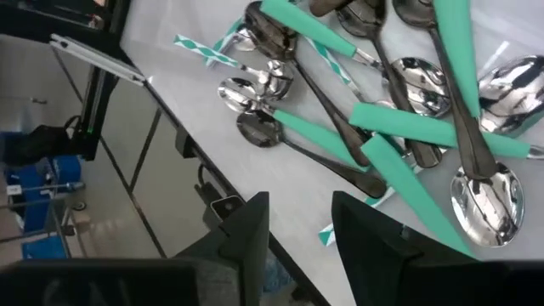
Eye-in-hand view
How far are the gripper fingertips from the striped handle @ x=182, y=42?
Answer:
Around 320 mm.
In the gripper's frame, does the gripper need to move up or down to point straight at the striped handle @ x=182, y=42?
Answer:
Up.
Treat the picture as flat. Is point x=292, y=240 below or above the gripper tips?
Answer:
Below.
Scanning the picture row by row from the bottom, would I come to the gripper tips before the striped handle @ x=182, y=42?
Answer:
Yes.
